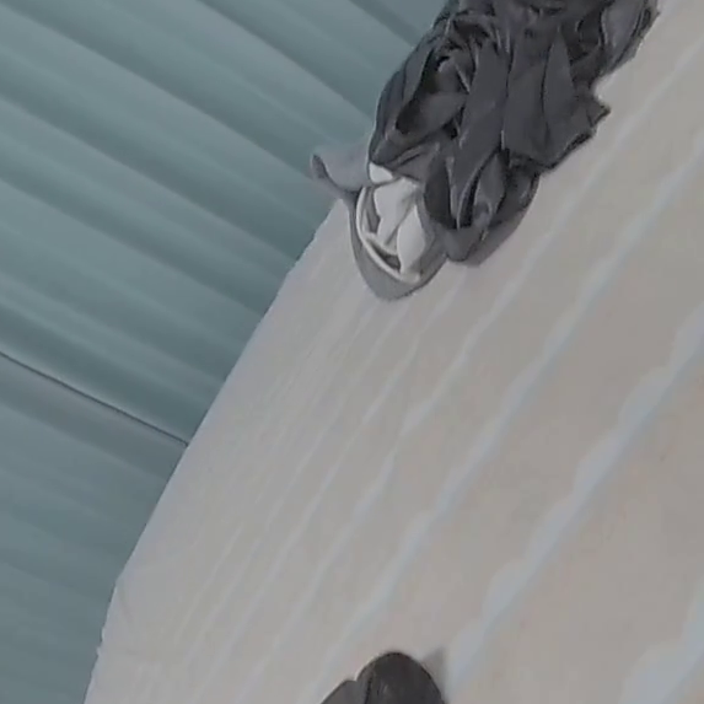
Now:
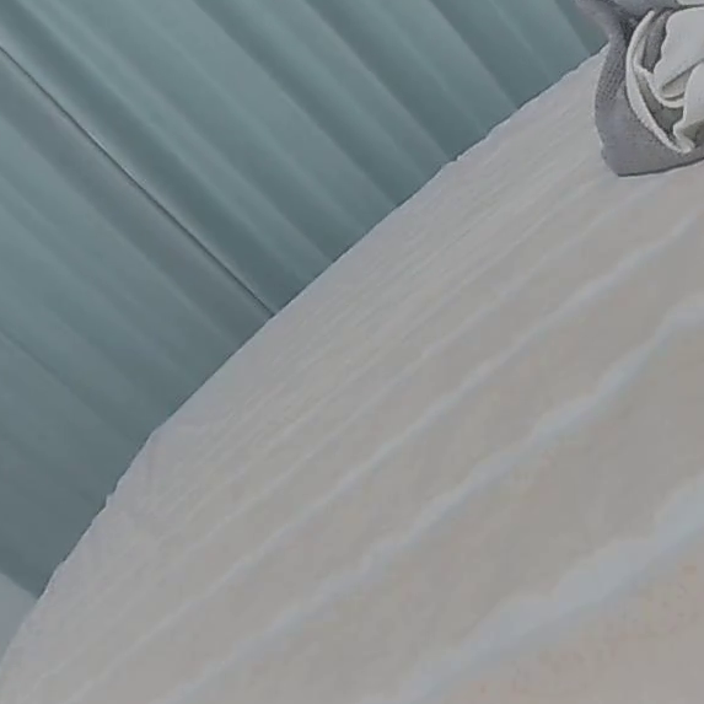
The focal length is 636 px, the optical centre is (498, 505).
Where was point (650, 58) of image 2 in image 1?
[372, 222]
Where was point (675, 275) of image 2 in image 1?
[410, 390]
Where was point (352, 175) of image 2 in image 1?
[211, 299]
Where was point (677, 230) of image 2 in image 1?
[412, 351]
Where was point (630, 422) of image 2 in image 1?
[393, 496]
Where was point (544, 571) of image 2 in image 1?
[367, 590]
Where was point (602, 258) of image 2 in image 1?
[379, 379]
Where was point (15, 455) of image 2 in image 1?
out of view
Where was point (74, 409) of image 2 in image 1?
[36, 584]
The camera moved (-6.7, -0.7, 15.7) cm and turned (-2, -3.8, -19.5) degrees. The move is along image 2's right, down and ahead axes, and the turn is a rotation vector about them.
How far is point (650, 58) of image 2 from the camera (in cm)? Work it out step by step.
Match in image 1: (372, 222)
Lens distortion: too large to triangulate
Estimated depth: about 29.0 cm
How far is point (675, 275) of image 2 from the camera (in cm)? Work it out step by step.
Match in image 1: (410, 390)
Lens distortion: too large to triangulate
Estimated depth: about 23.0 cm
